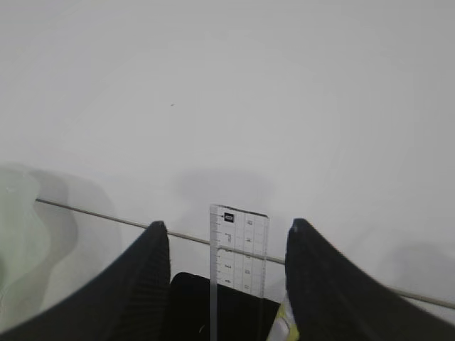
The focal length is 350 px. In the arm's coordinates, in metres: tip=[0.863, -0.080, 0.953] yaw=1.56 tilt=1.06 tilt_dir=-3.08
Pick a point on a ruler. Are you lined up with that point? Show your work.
Ruler: at (239, 231)
Where the gripper would land if it went straight down: (242, 299)
Gap right in the image ≈ 0.003 m
Gap up in the image ≈ 0.023 m
Image right, in the arm's axes = (cos(yaw), sin(yaw)) = (cos(1.56), sin(1.56)) = (0.011, 1.000)
Image up, in the arm's axes = (-sin(yaw), cos(yaw)) = (-1.000, 0.011)
Move = gap right × image right + gap up × image up = 0.003 × (0.011, 1.000) + 0.023 × (-1.000, 0.011) = (-0.023, 0.003) m
Target = tip + move = (0.863, -0.080) + (-0.023, 0.003) = (0.840, -0.077) m
Distance to move = √((-0.023)² + 0.003²) = 0.023 m
Lined up (within 0.02 m)? 0.023 ≥ 0.02, so no
